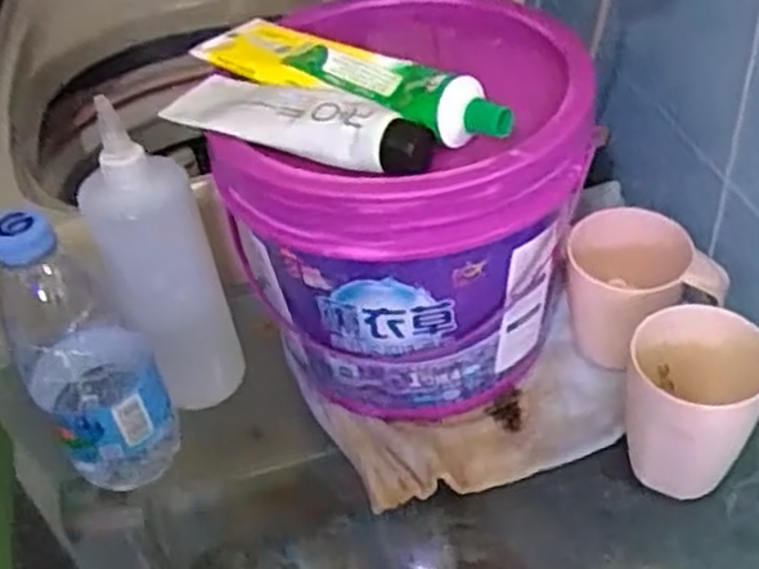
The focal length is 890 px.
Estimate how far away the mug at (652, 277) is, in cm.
59.1
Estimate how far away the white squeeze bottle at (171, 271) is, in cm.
55.6
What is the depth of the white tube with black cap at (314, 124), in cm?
48.4
